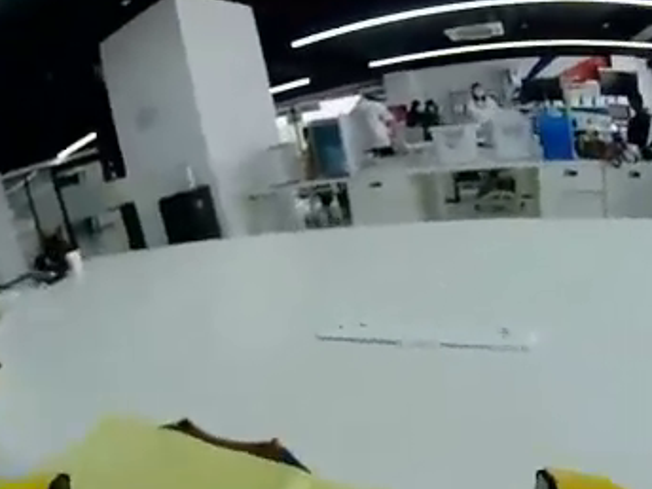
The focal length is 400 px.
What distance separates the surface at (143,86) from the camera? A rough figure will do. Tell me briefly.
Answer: I'd say 2.9m.
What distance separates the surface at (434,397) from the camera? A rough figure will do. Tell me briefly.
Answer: I'd say 0.4m.
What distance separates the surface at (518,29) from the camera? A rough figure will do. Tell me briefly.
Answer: I'd say 5.2m.
